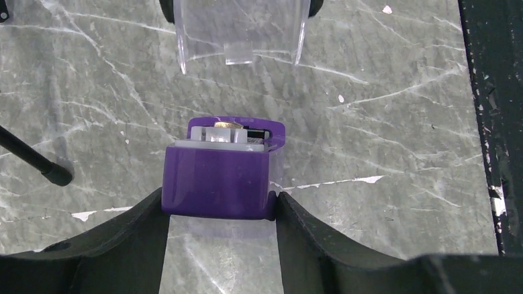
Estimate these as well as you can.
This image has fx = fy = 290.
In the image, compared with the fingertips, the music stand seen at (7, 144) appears higher.
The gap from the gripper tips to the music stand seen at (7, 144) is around 0.21 m.
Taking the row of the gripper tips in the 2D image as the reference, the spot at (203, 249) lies below it.
